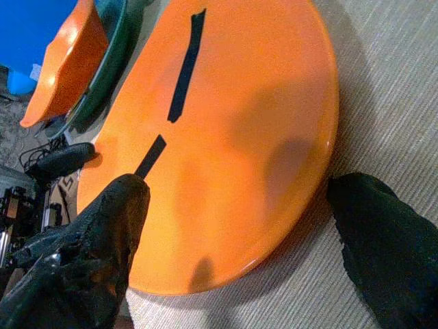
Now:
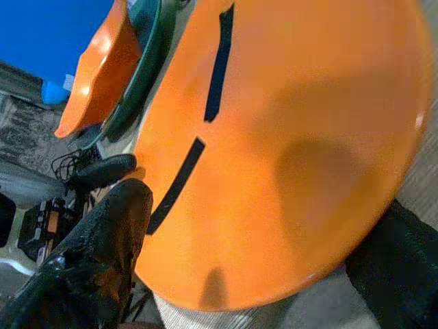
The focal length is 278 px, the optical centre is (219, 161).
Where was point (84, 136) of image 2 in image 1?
[51, 126]
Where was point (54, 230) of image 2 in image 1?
[14, 216]
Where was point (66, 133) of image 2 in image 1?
[31, 122]
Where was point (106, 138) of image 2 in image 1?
[74, 129]
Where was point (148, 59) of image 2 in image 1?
[114, 51]
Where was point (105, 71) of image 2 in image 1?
[71, 62]
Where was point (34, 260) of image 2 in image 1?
out of view
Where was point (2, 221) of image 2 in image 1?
out of view
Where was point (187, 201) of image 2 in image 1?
hidden
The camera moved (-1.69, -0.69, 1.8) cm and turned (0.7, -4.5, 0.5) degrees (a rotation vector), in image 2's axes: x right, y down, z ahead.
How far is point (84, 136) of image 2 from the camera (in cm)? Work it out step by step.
Same point in image 1: (51, 126)
Lens distortion: small
Without the rotation = (51, 126) rotated by (-0.7, 4.5, -0.5) degrees = (79, 132)
Parallax in x = 79 − 84 = -5 px, too small to triangulate
Depth ≈ 38.6 cm
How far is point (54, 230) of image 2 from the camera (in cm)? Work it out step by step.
Same point in image 1: (14, 216)
Lens distortion: small
Without the rotation = (14, 216) rotated by (-0.7, 4.5, -0.5) degrees = (46, 218)
Parallax in y = 218 − 230 = -12 px
Pixels from centre = 218 − 161 = 57 px
Depth = (focal length × move down − pixels from centre × move ahead) / parallax = (278 × (-0.69) − 57 × 1.8) / (-12) = (-191.82 − 102.6) / (-12) = -294.42 / (-12) = 24.5 cm
